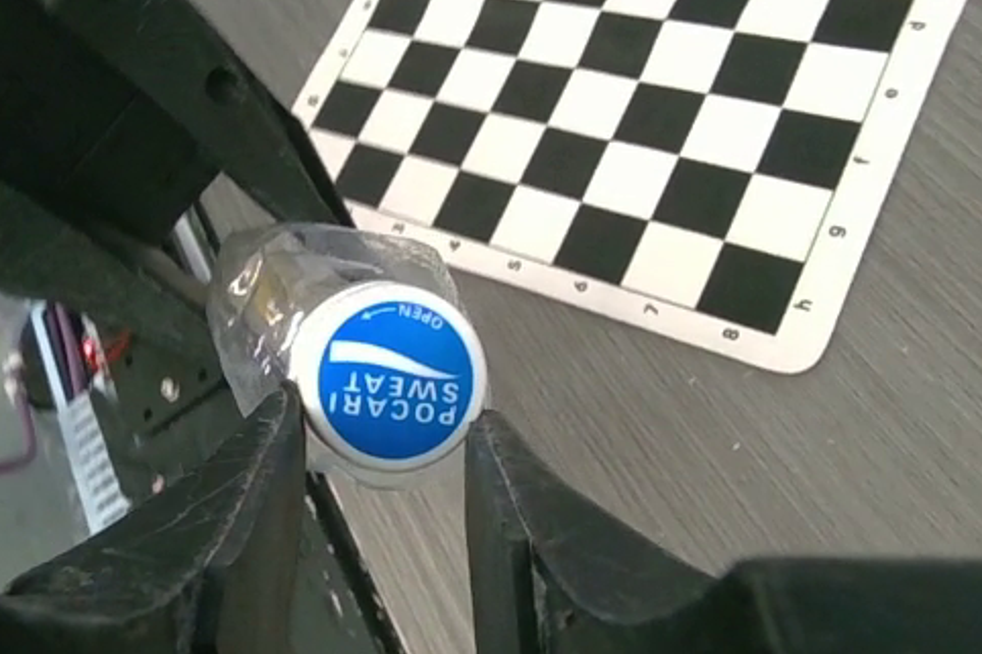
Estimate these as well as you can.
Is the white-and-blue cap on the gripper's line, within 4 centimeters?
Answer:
yes
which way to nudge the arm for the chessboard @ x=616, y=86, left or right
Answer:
right
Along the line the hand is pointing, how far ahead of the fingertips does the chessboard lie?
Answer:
30.7 centimeters
